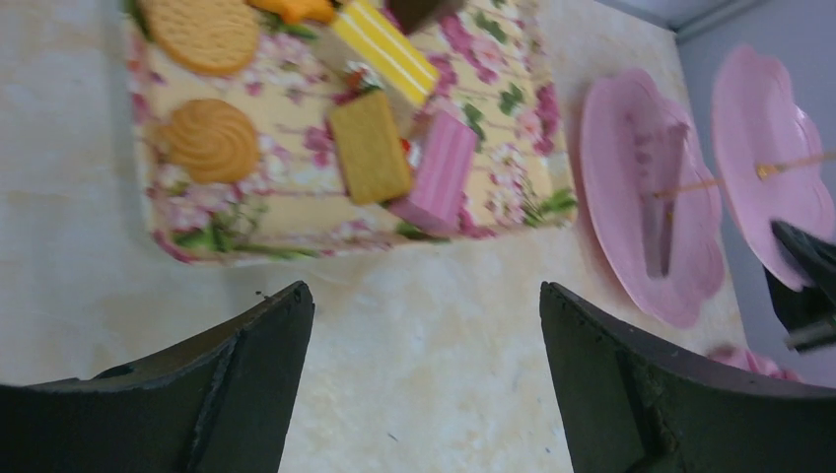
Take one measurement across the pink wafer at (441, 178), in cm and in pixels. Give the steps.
Physical span ~ 6.8 cm
Edges: (417, 225), (468, 127)
Span in pixels = sqrt((468 - 417)**2 + (225 - 127)**2) = 110 px
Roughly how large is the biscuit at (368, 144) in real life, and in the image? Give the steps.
Physical span ~ 5.6 cm
Edges: (355, 100), (385, 200)
Span in pixels = sqrt((385 - 355)**2 + (200 - 100)**2) = 104 px
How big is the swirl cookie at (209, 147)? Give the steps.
Physical span ~ 3.9 cm
Edges: (209, 99), (209, 182)
Span in pixels = 182 - 99 = 83 px
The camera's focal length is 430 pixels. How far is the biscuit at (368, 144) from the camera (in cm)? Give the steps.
Distance = focal length * physical span / span in pixels = 430 * 5.6 / 104 = 23.2 cm
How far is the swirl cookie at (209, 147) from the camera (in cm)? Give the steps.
Distance = focal length * physical span / span in pixels = 430 * 3.9 / 83 = 20.2 cm
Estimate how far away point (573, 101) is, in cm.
39.8
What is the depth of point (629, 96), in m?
0.444
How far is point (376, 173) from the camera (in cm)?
23.1
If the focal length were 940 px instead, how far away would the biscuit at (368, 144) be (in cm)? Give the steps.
Distance = focal length * physical span / span in pixels = 940 * 5.6 / 104 = 50.6 cm
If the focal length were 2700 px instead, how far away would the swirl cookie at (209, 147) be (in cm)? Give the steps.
Distance = focal length * physical span / span in pixels = 2700 * 3.9 / 83 = 126.9 cm
